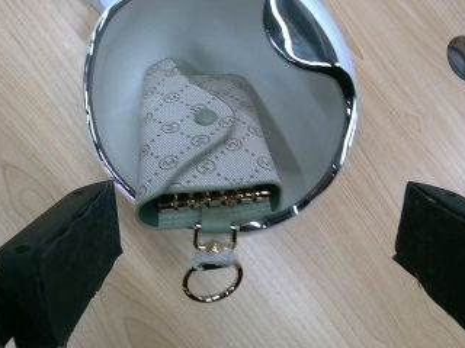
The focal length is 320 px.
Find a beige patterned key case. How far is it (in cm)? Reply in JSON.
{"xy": [207, 155], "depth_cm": 14.1}
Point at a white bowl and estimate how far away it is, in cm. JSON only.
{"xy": [119, 50], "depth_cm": 16.9}
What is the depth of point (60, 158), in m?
0.210
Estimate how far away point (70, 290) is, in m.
0.067
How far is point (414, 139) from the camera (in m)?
0.277
